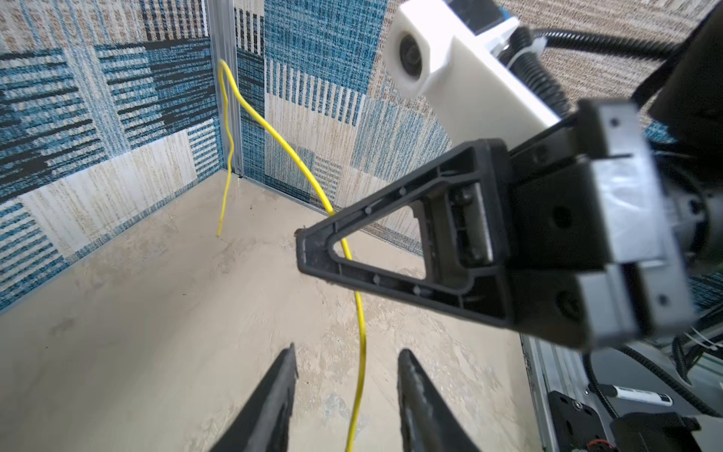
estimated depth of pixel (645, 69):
32 centimetres
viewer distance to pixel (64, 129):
34 centimetres
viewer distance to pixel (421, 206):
12 centimetres
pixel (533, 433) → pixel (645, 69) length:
48 centimetres
